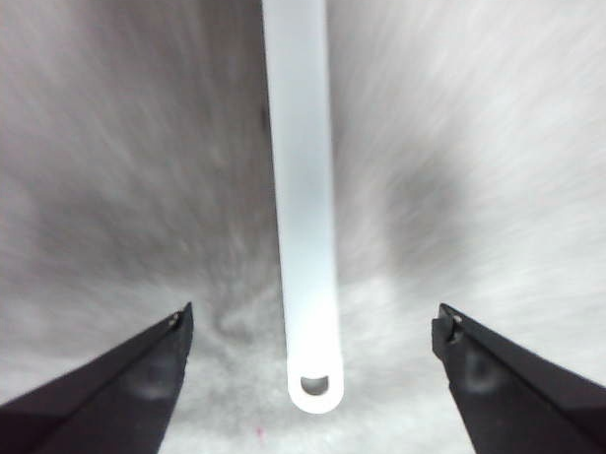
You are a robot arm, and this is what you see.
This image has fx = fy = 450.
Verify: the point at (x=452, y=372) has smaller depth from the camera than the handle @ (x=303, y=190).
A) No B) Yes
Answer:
B
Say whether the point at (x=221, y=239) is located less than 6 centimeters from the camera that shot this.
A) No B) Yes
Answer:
A
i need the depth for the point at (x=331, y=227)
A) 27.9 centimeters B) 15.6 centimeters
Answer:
B
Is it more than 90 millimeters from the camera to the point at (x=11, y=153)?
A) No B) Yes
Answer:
B
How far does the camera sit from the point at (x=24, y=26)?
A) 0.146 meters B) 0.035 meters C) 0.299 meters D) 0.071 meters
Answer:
A
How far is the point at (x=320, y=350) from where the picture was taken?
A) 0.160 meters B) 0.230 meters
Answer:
A
